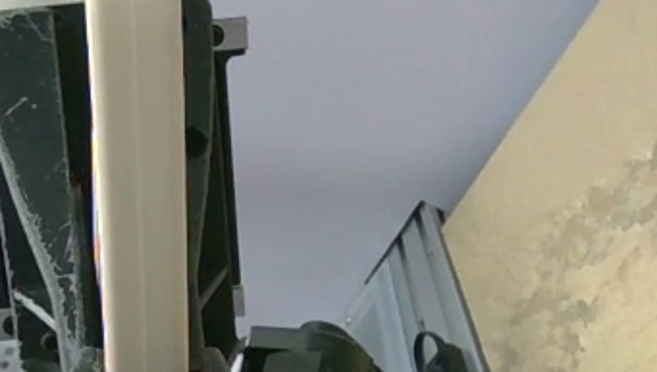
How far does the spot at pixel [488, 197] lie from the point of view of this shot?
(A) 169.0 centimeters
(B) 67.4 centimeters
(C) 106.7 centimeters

B

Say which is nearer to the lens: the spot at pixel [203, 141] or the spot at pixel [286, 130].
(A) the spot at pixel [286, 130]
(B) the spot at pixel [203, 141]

B

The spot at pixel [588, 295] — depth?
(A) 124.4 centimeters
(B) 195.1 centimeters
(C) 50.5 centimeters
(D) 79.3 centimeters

C

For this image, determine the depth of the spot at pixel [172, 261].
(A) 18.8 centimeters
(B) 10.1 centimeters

B

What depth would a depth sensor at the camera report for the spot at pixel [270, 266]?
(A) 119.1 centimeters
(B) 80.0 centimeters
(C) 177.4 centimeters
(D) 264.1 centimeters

B

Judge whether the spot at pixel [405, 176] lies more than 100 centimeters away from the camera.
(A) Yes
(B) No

B

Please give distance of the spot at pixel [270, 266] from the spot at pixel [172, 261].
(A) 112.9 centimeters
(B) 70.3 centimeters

B

